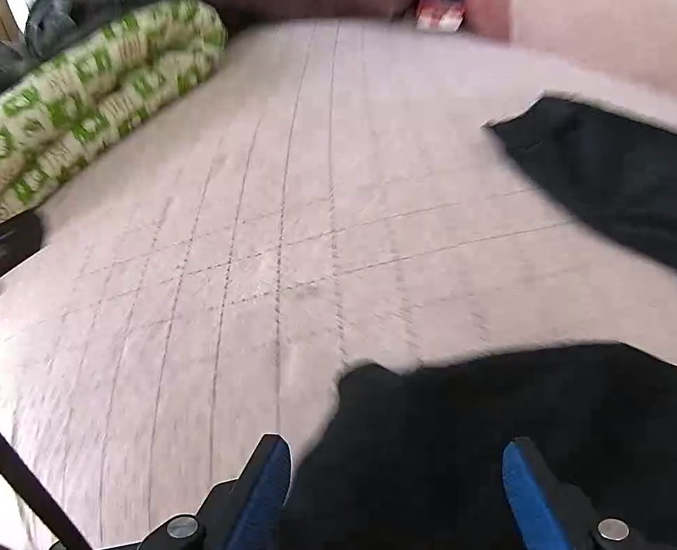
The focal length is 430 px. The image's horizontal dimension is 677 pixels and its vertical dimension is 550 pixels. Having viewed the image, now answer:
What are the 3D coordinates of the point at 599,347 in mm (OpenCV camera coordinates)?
(115, 30, 163)

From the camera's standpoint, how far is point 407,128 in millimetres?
322

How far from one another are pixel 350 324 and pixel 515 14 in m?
0.469

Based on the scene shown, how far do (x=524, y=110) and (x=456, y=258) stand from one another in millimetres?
188

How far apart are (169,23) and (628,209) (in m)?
0.549

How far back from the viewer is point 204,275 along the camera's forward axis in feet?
0.832

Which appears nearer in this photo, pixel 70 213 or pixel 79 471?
pixel 79 471

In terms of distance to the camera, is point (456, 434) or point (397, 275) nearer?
point (456, 434)

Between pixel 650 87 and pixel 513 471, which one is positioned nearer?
pixel 513 471

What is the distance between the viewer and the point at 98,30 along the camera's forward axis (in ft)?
1.320

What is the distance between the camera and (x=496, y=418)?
15.3 cm

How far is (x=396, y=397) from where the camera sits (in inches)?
6.66

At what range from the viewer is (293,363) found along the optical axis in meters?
0.203

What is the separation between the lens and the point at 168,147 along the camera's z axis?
0.385 metres

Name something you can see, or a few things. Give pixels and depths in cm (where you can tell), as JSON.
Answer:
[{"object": "pink quilted bed", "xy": [263, 200], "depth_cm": 29.2}, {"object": "black cable", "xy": [19, 478]}]

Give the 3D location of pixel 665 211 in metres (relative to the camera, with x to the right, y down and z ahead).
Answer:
(0.203, -0.048, 0.211)

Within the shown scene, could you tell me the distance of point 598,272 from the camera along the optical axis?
200 millimetres

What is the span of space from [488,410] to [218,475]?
0.121 m
